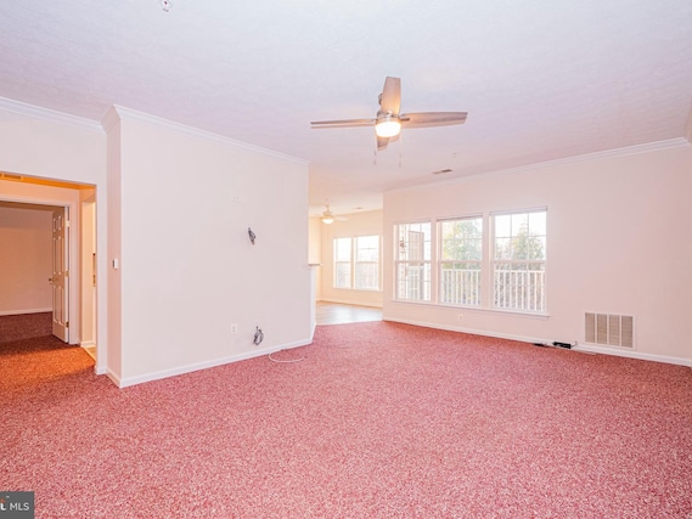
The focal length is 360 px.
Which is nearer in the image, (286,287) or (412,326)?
(286,287)

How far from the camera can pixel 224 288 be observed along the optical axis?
4242 mm

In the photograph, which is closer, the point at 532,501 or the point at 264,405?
the point at 532,501

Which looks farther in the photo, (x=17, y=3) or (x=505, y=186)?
(x=505, y=186)

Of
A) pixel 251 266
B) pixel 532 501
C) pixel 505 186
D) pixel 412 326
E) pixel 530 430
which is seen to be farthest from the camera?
pixel 412 326

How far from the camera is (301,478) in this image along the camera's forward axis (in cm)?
206

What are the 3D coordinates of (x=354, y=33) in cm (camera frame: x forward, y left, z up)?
(231, -5, 143)

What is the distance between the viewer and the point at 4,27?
2211 millimetres

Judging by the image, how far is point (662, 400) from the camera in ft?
10.7

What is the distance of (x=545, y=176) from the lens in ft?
17.6

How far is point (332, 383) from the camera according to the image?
142 inches

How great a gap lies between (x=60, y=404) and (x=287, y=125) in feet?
10.7

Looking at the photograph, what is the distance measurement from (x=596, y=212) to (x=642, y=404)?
269cm

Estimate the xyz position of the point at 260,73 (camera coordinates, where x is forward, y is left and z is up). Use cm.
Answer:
(278, 66, 143)

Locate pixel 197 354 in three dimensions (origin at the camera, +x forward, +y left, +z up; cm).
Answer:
(400, 164, -105)

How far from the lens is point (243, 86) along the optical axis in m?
2.99

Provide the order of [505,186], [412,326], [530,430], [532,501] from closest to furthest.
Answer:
[532,501]
[530,430]
[505,186]
[412,326]

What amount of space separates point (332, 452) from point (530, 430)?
145 cm

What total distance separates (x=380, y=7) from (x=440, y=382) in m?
3.20

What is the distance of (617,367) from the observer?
423 cm

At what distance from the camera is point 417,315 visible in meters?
6.94

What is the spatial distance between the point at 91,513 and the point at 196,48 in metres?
2.76

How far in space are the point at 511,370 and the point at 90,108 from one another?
504 cm
